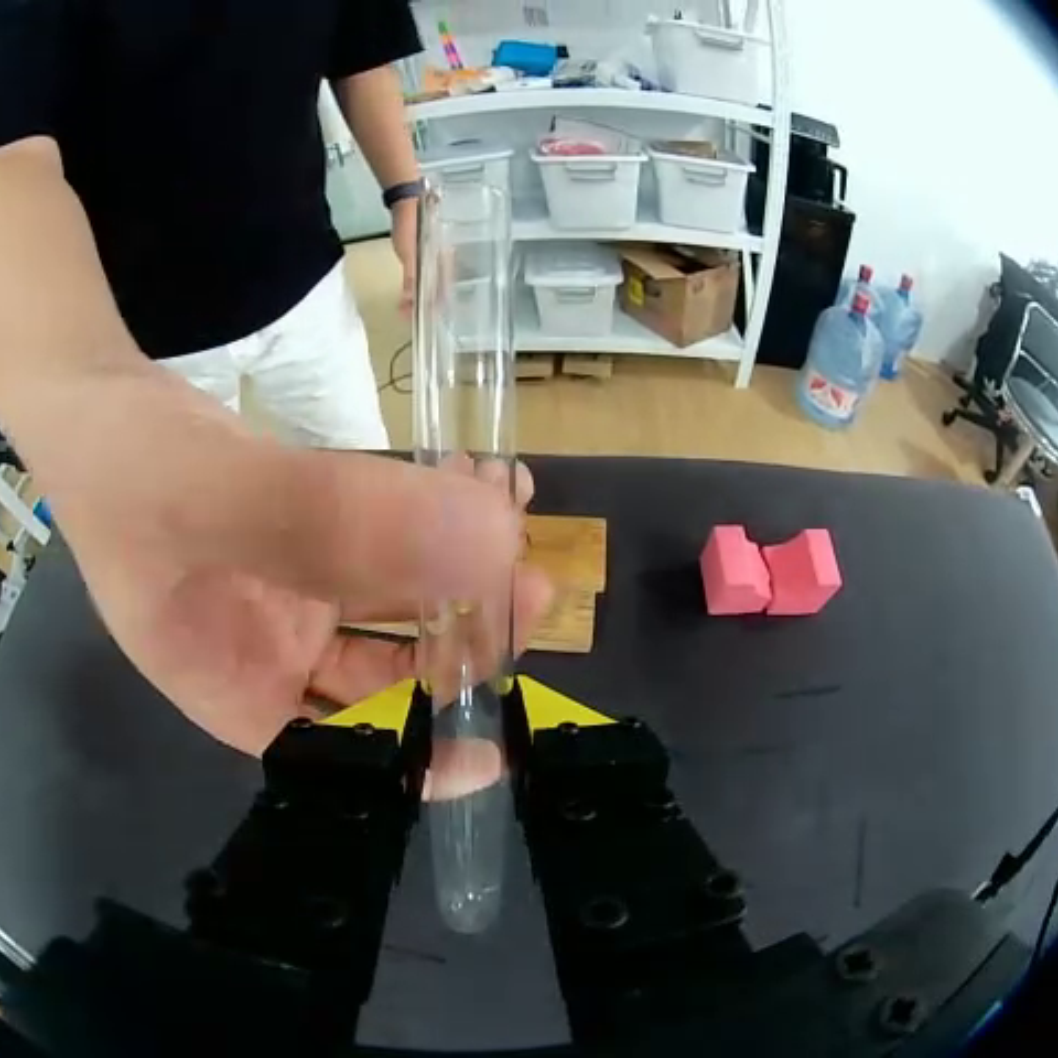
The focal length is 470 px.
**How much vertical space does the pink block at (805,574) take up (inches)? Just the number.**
1.6

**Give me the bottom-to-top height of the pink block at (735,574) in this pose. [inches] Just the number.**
1.4

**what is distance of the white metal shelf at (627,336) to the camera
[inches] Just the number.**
56.5

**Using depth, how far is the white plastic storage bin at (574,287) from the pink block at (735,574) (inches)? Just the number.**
51.7

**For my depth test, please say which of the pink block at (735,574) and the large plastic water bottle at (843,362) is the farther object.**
large plastic water bottle

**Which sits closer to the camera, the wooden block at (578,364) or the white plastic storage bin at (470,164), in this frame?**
white plastic storage bin

